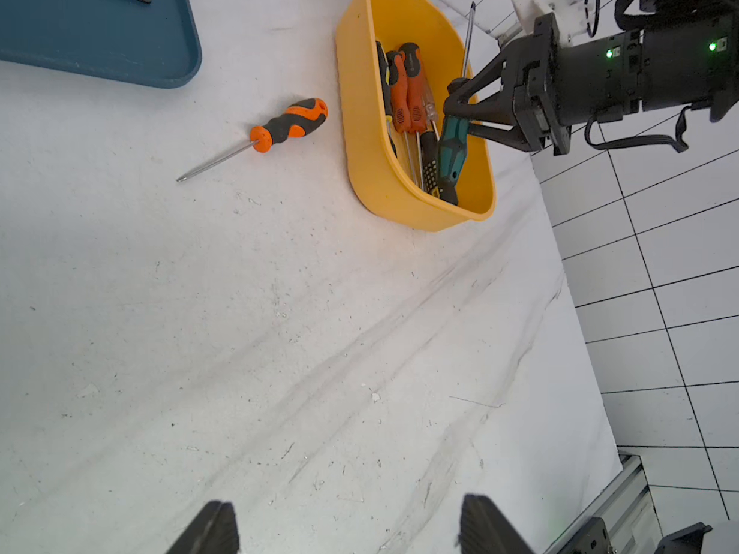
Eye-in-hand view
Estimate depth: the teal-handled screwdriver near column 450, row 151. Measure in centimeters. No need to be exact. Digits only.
39
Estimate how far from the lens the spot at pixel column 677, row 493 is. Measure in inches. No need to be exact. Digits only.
26
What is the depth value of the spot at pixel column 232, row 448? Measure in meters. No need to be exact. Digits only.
0.24
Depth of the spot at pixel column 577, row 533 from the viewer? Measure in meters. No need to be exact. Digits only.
0.48
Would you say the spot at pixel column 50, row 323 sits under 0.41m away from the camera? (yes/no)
Yes.
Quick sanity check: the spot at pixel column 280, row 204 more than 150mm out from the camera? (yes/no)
Yes.
